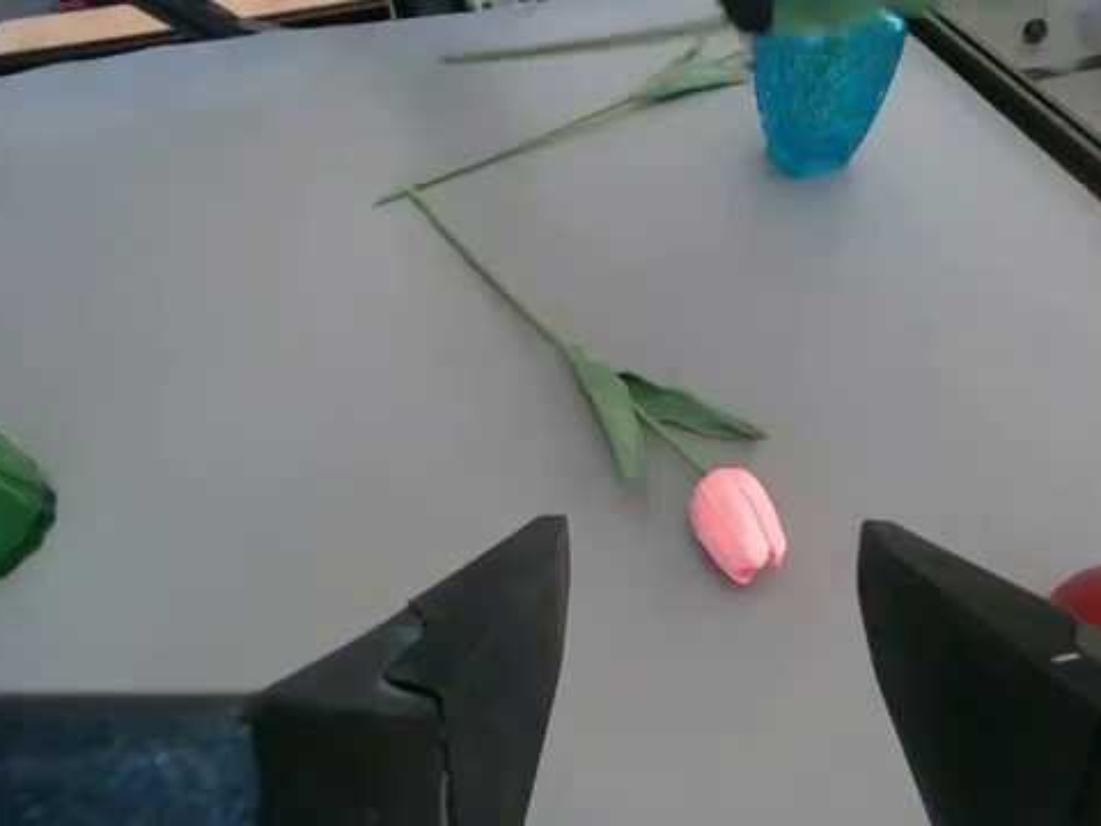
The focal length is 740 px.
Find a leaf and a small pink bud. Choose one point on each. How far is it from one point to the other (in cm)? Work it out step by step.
Leaf: at (670, 402), depth ≈ 35.4 cm
Small pink bud: at (730, 508), depth ≈ 29.6 cm
Gap across the image ≈ 4.9 cm
Depth gap = 35.4 - 29.6 = 5.8 cm
Straight-line distance = √(gap across the image² + depth gap²) = √(4.9² + 5.8²) = 7.6 cm
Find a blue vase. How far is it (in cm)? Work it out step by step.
Pixel: (822, 72)
Edge pixels: (760, 110), (887, 88)
Size in pixels = √((887 - 760)² + (110 - 88)²) = 129 px
Real size ≈ 7.3 cm
Distance = focal length · real size / size in pixels = 740 · 7.3 / 129 = 41.9 cm
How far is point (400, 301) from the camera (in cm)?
40.9
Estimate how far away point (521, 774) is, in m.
0.081
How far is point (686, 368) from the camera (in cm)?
37.5
